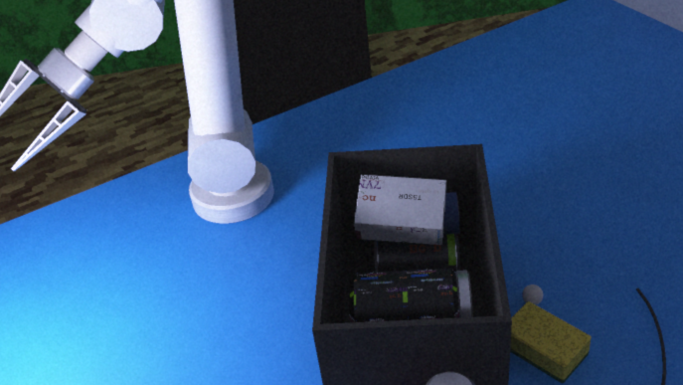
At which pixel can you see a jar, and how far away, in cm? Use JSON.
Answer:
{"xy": [410, 295], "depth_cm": 84.4}

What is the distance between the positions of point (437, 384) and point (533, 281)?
1.062 ft

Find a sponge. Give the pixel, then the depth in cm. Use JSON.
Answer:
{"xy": [548, 342], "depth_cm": 90.7}

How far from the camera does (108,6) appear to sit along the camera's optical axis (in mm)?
1070

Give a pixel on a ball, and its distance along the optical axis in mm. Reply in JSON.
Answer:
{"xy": [532, 293], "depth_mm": 981}

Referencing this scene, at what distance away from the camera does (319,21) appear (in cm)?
266.1

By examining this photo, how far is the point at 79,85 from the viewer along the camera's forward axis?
1110 millimetres

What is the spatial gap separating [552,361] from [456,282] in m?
0.157

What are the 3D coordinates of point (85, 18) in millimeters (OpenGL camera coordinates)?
(-353, 241, -1093)

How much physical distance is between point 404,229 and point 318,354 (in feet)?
0.642

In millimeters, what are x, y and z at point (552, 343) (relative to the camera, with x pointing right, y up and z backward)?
(249, -179, -905)

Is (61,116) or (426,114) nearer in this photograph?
(61,116)

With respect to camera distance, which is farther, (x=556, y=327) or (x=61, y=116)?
(x=61, y=116)

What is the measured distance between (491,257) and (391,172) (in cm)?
21.2

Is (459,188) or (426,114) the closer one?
(459,188)

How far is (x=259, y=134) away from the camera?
136.4cm

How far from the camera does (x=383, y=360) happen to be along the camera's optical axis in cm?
81.0

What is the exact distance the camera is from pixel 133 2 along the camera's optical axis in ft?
3.508

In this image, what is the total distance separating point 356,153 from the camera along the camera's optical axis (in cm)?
100.6

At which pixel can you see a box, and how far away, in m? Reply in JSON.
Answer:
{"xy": [401, 209], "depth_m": 0.929}

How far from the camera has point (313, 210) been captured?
1191 mm
